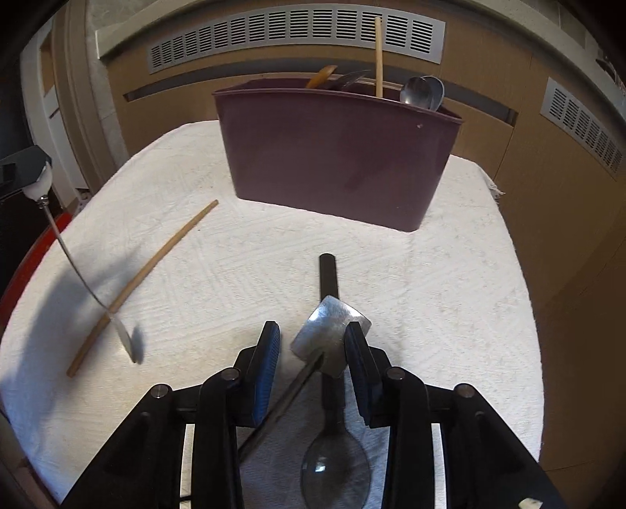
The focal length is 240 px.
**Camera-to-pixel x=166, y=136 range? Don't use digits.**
Thirty-four centimetres.

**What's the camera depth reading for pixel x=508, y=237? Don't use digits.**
Twenty centimetres.

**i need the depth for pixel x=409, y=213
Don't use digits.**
Eighteen centimetres.

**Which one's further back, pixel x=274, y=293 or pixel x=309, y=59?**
Pixel x=309, y=59.

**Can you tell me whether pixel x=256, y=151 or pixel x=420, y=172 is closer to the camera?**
Pixel x=420, y=172.

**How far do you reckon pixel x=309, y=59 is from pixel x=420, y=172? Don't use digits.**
Thirty-one centimetres.

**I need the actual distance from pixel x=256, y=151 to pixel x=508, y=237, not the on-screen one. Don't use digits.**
Twenty-seven centimetres.

